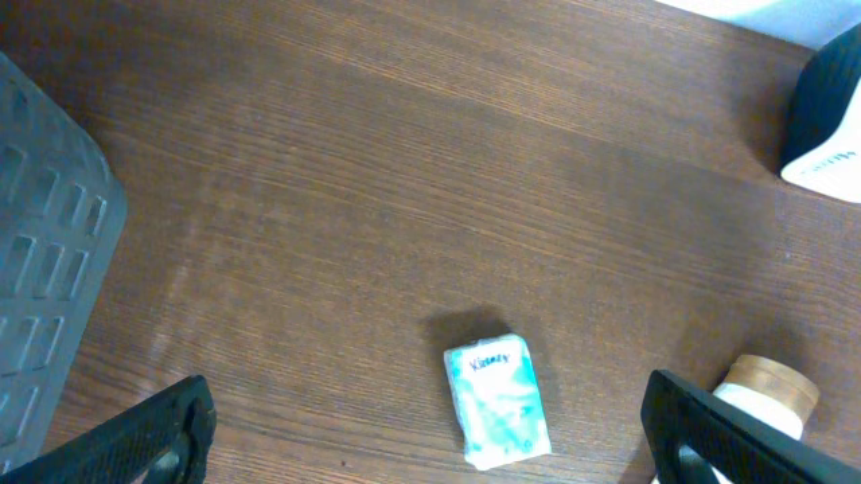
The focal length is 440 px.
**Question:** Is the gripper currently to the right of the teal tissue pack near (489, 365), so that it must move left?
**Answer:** no

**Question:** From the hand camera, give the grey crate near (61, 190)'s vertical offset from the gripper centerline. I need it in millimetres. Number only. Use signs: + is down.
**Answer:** -2

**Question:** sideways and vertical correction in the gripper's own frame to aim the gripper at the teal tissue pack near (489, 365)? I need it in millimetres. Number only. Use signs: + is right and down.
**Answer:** 36, 121

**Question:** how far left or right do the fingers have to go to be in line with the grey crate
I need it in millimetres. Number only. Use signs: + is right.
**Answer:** -182

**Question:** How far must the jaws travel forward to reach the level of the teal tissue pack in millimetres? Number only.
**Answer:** 146

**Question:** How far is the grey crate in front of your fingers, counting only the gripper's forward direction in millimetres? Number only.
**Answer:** 131

